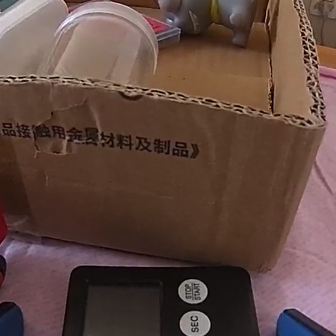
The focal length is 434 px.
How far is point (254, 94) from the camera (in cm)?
23.4
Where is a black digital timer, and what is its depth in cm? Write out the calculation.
Location: (163, 330)
Endpoints: (61, 333), (259, 333)
Apparent span = 259 - 61 = 198 px
Physical span ≈ 7.0 cm
Distance = focal length × physical span / apparent span = 434 × 7.0 / 198 = 15.3 cm
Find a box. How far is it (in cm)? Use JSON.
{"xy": [108, 162], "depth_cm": 13.8}
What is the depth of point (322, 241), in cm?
18.5
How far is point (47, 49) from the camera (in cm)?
20.6
